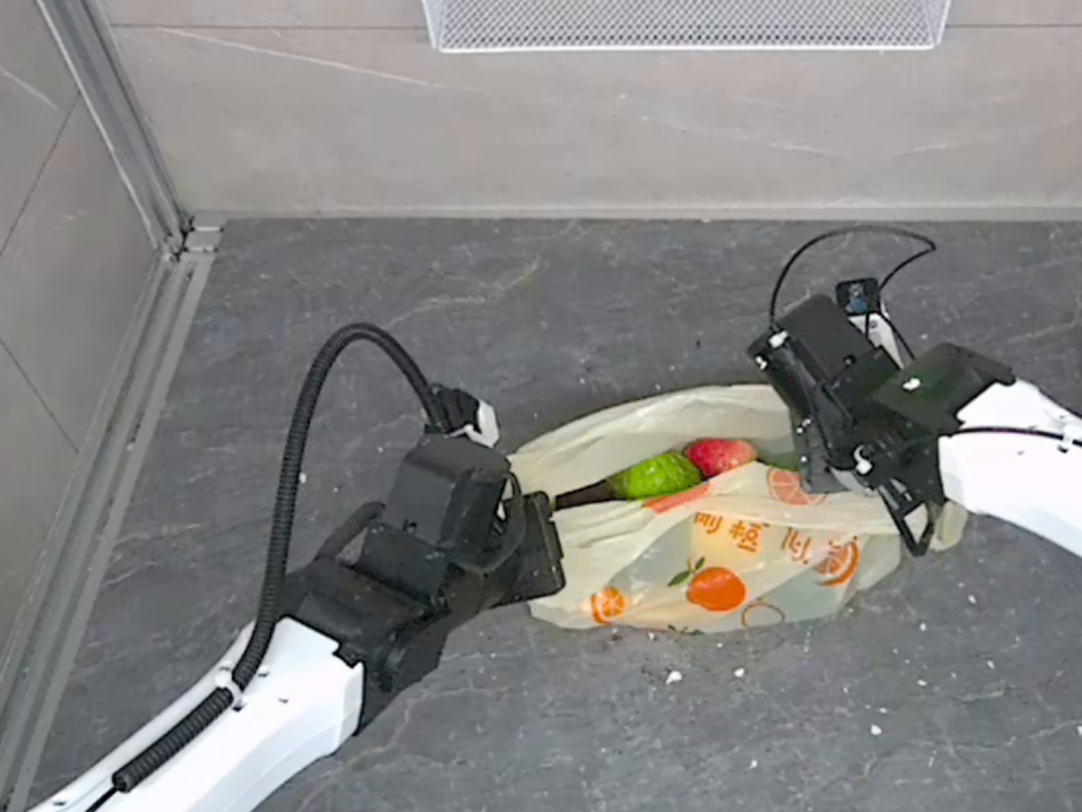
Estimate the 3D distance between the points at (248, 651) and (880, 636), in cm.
55.0
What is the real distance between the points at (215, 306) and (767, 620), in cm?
64.3
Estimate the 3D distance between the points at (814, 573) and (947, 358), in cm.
29.5
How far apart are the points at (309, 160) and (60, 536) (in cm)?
43.9
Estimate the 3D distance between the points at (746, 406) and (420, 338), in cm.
40.8
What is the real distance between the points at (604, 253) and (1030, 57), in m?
0.47
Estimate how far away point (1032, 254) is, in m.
1.21
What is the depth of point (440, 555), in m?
0.64
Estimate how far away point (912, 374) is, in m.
0.65
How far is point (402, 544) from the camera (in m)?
0.64
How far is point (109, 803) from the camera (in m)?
0.47
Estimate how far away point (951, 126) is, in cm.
118.0
